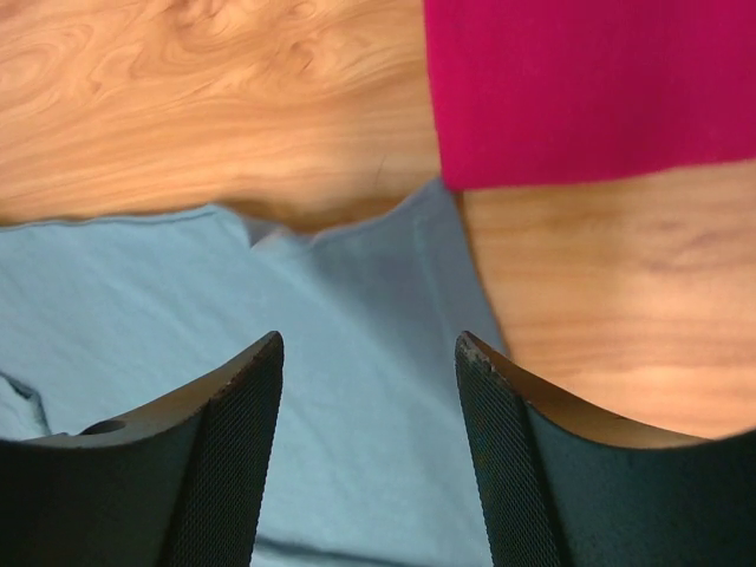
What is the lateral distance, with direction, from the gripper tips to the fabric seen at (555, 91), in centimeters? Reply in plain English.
Seen from the wrist camera, the fabric seen at (555, 91) is offset from the fingertips by 6.2 cm to the right.
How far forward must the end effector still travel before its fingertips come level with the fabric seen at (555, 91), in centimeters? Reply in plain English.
In the gripper's forward direction, the gap from the tips to the fabric seen at (555, 91) measures 6.4 cm.
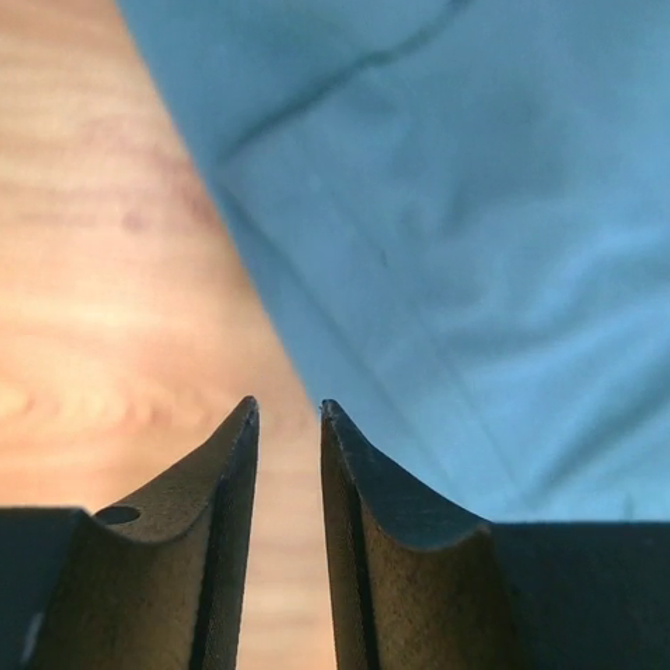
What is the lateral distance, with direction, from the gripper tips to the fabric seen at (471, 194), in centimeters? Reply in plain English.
Seen from the wrist camera, the fabric seen at (471, 194) is offset from the fingertips by 5.7 cm to the right.
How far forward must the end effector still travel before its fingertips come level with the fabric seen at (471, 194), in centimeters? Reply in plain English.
In the gripper's forward direction, the gap from the tips to the fabric seen at (471, 194) measures 6.4 cm.
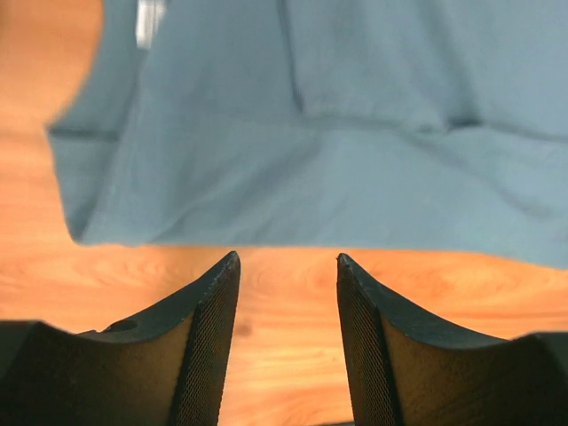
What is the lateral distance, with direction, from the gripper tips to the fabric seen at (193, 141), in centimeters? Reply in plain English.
Seen from the wrist camera, the fabric seen at (193, 141) is offset from the fingertips by 6.4 cm to the left.
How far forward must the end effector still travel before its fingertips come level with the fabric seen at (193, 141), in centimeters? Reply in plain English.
In the gripper's forward direction, the gap from the tips to the fabric seen at (193, 141) measures 10.7 cm.
